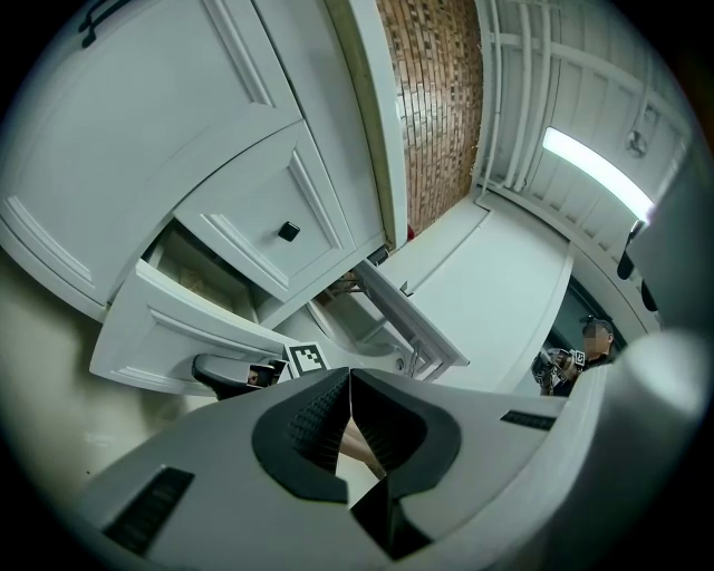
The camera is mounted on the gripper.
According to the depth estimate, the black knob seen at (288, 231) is 262 millimeters from the camera.
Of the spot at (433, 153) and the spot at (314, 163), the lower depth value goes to the spot at (314, 163).
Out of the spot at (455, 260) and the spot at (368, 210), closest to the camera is the spot at (368, 210).
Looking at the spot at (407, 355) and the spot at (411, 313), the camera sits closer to the spot at (411, 313).
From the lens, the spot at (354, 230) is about 368 millimeters away.
